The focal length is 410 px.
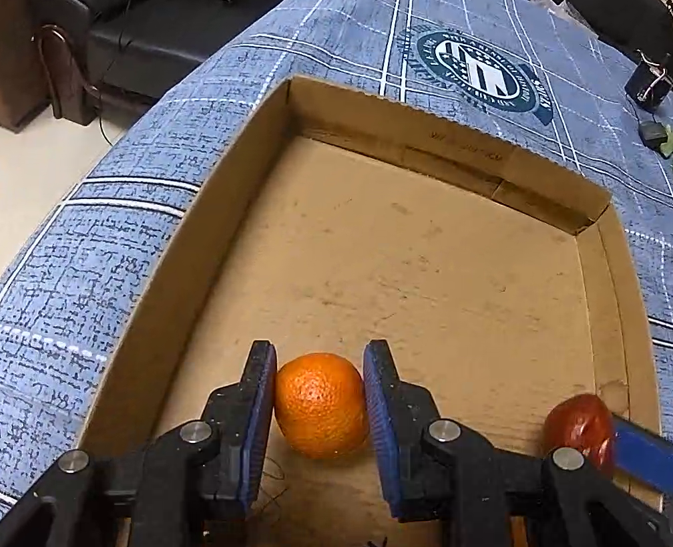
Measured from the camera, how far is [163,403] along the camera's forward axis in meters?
0.130

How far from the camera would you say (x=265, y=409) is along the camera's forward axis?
98 mm

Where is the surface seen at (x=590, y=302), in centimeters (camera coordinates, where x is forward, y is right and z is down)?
(19.9, 14.3, 1.8)

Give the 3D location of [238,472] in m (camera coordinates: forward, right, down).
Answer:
(0.073, -0.019, 0.039)

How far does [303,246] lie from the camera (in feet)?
0.585

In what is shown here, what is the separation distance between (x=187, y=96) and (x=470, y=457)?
0.225 m

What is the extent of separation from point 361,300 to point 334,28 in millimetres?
235

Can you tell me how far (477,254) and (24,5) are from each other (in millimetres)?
1381

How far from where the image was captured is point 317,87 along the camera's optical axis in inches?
7.50

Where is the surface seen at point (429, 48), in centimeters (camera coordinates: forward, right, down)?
(31.2, 8.3, -19.4)

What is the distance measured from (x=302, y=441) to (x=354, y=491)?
0.118ft

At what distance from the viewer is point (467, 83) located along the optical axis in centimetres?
29.3

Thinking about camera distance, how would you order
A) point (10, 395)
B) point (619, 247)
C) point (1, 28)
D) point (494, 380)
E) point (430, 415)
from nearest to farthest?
1. point (430, 415)
2. point (10, 395)
3. point (494, 380)
4. point (619, 247)
5. point (1, 28)

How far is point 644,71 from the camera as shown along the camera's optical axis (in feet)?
1.232

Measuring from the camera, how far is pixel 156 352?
0.410 ft

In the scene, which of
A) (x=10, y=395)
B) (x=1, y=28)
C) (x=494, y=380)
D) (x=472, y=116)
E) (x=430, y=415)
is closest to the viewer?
(x=430, y=415)

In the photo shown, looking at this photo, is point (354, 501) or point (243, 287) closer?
point (354, 501)

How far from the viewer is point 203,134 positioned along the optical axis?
19.4 cm

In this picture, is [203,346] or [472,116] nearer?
[203,346]

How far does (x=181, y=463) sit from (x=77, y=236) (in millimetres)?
127

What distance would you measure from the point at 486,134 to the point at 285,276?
0.412ft

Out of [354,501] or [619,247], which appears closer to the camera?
[354,501]

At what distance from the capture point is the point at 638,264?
23.5 centimetres
